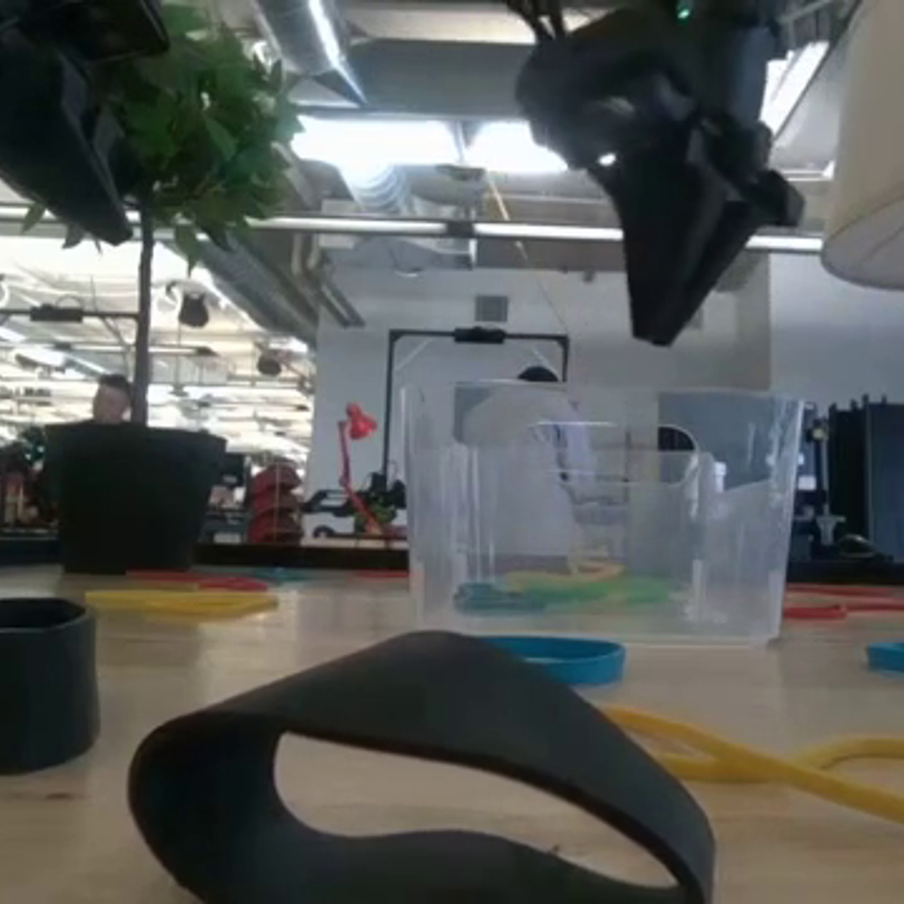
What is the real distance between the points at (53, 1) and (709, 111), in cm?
29.7
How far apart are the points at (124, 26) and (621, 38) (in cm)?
26.2
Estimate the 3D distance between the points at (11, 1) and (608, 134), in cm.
27.0
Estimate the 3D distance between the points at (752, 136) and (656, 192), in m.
0.05
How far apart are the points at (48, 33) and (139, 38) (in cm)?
3.9
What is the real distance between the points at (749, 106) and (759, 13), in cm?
3.5
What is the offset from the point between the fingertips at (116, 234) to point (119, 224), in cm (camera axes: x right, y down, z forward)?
0.3, -0.3, -0.4
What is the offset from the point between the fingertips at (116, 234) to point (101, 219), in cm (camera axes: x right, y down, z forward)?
-0.4, -0.5, -0.6
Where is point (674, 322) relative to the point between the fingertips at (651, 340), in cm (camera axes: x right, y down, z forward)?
1.1, -0.8, 0.1
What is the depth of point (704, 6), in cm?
33.8
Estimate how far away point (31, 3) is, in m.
0.37
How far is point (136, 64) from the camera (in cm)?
42.8
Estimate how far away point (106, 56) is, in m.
0.41
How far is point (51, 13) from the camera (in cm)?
37.4
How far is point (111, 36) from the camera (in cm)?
39.7
